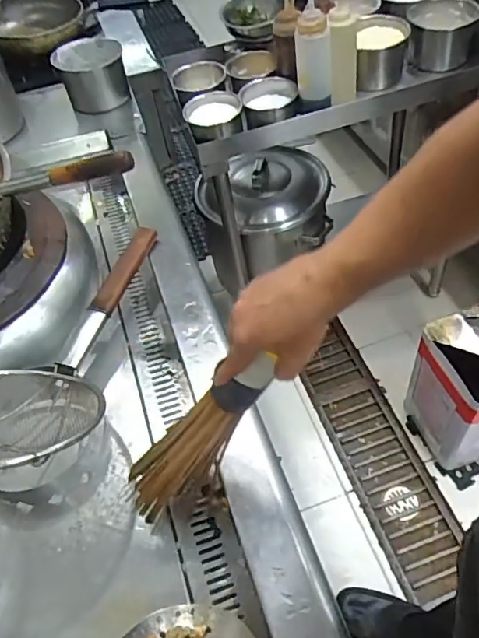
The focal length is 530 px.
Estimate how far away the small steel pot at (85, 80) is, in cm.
113.8
